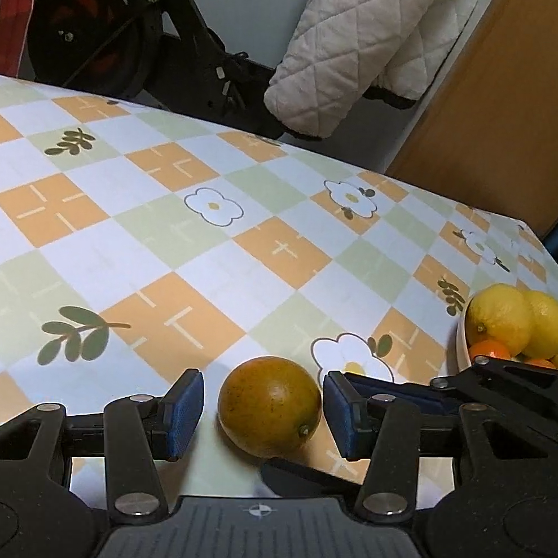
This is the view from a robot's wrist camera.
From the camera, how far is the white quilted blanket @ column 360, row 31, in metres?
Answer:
The depth is 0.638 m.
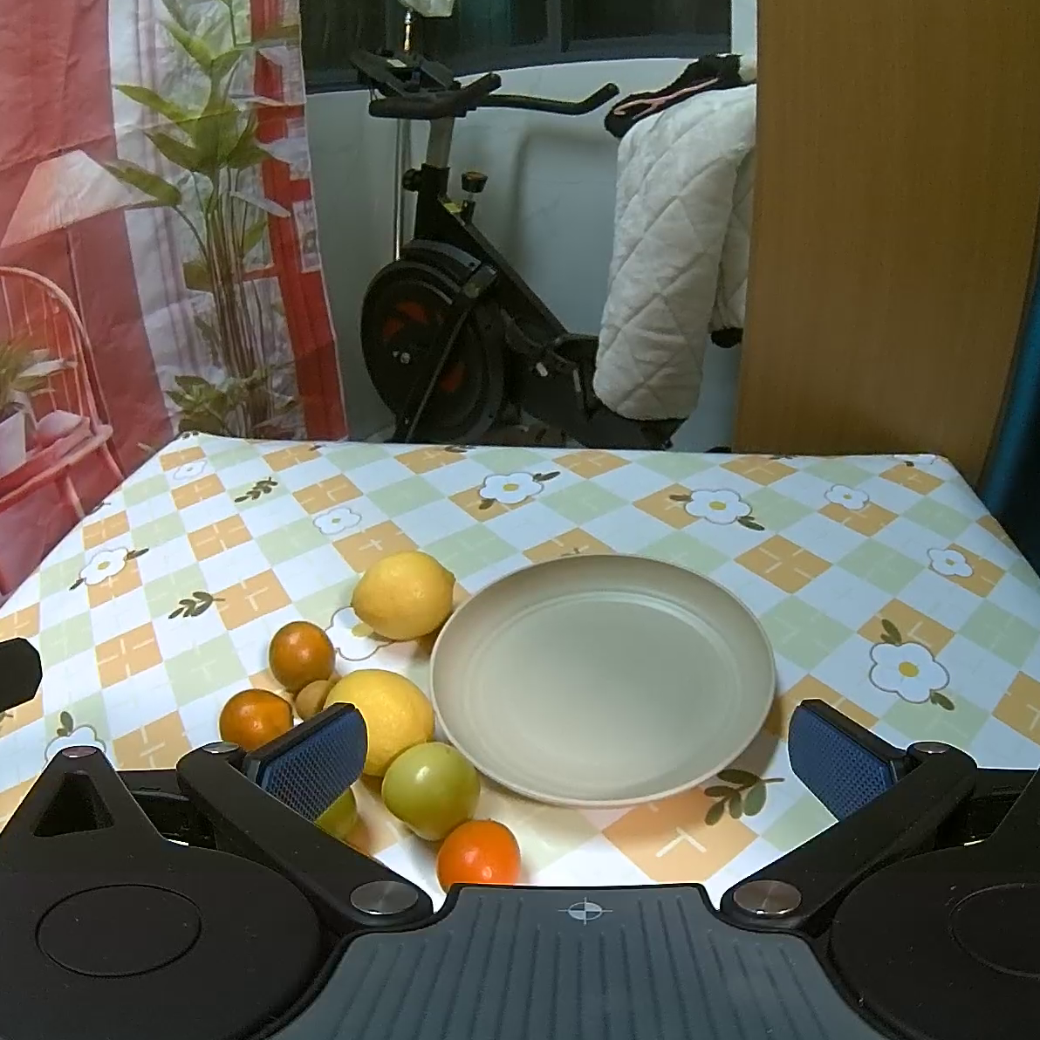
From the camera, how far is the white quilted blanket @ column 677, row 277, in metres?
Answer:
The depth is 0.817 m.
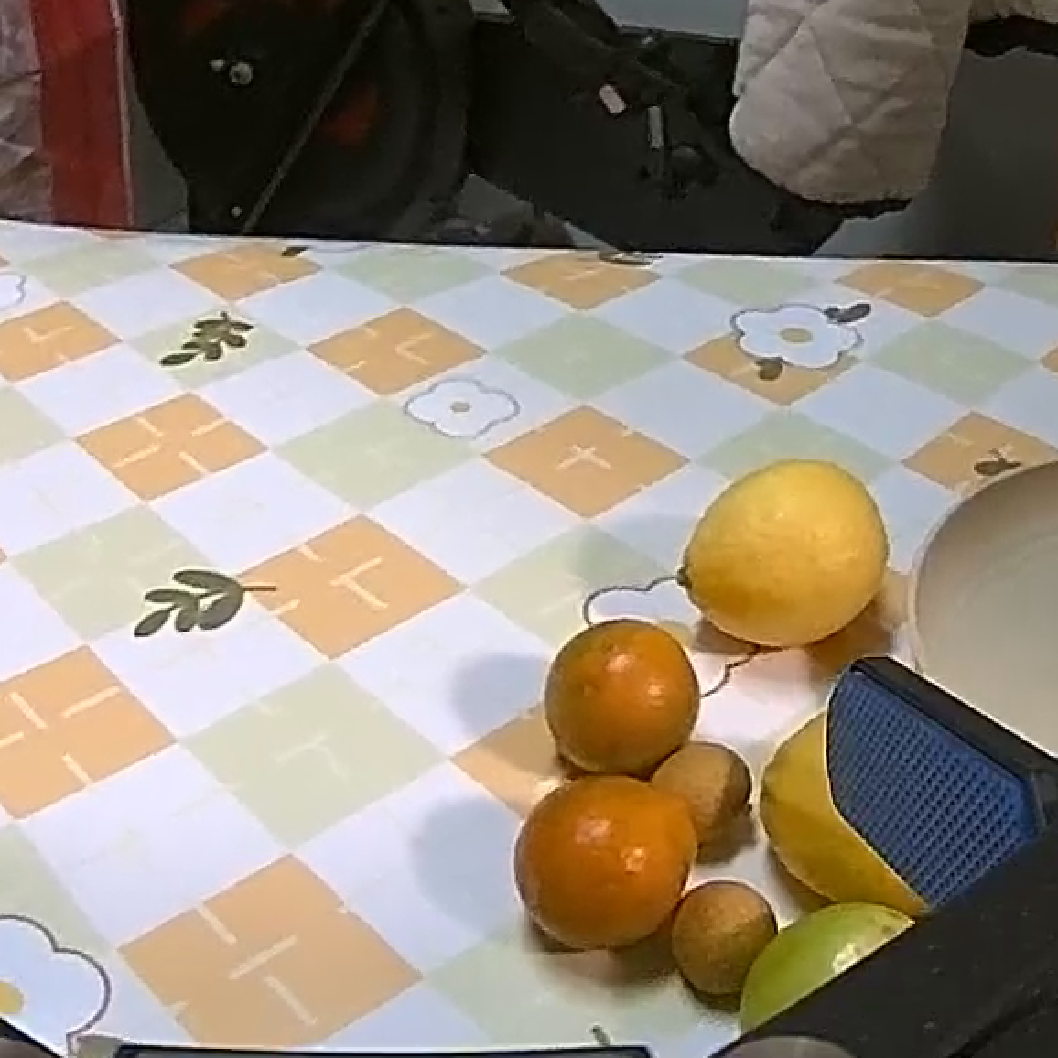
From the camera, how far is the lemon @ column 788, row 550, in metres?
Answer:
The depth is 0.388 m.
